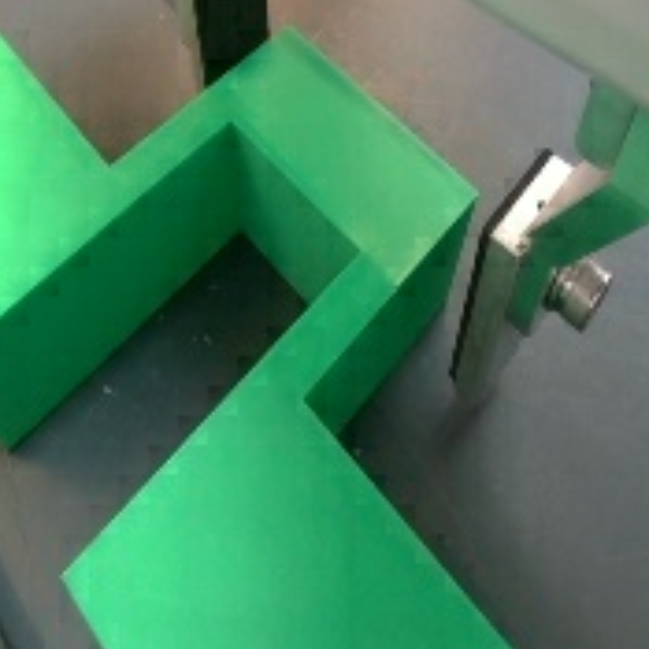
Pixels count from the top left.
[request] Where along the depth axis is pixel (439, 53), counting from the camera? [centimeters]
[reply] Around 19.6cm.
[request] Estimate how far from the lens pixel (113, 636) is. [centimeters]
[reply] Around 8.7cm.
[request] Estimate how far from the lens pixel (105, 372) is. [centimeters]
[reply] Around 14.1cm.
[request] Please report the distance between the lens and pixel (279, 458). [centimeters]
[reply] Around 10.1cm.
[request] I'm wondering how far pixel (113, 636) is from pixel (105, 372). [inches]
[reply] Around 2.5in.
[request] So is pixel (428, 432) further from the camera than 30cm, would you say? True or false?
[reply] False.
